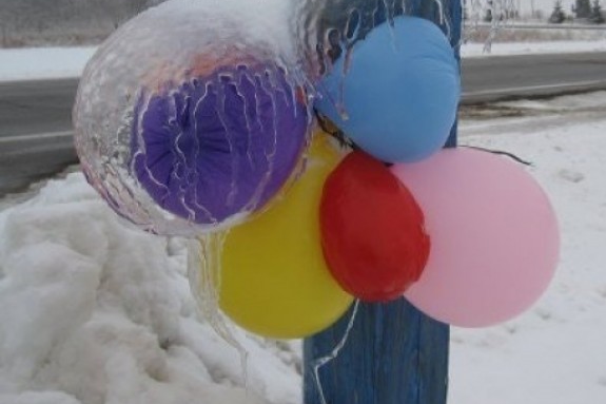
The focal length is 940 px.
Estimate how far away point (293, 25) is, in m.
1.013
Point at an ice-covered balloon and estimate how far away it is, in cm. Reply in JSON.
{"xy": [193, 113], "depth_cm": 95.7}
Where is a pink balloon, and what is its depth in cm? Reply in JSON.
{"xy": [481, 237], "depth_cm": 112.5}
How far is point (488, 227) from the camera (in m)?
1.130
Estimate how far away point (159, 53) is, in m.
0.963
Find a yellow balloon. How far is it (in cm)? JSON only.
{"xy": [281, 261], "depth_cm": 105.2}
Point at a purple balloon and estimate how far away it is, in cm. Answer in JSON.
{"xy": [219, 141], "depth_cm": 97.3}
